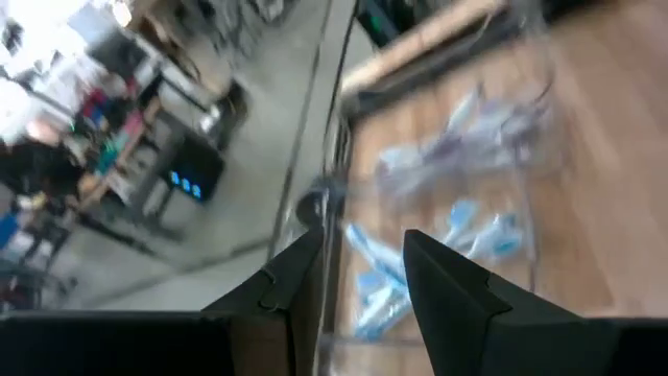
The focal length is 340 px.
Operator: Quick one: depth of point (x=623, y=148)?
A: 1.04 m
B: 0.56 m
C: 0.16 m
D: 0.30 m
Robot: D: 0.30 m
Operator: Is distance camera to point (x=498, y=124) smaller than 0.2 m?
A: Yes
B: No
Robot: B: No
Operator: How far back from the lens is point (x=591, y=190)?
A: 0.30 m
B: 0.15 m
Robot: A: 0.30 m
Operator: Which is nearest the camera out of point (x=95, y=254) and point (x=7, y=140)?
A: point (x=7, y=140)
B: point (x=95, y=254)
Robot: A: point (x=7, y=140)
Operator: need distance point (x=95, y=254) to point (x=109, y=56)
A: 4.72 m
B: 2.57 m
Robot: B: 2.57 m
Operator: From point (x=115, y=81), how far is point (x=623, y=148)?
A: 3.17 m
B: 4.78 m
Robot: B: 4.78 m
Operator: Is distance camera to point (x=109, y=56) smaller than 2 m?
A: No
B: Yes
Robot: A: No
